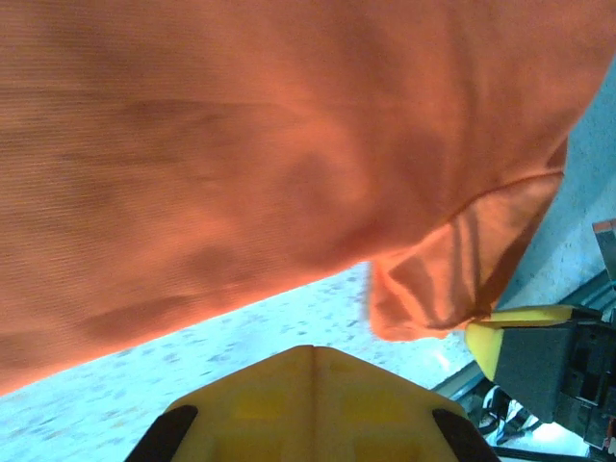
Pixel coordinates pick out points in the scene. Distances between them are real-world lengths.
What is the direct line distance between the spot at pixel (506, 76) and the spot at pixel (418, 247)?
0.112 m.
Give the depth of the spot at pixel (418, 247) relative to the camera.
0.209 m.
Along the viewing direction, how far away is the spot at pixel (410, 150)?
0.188 m.
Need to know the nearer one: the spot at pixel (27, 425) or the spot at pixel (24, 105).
The spot at pixel (24, 105).
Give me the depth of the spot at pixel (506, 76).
0.213 m.
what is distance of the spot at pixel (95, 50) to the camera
0.107 m.
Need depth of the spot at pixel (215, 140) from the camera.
0.134 m.
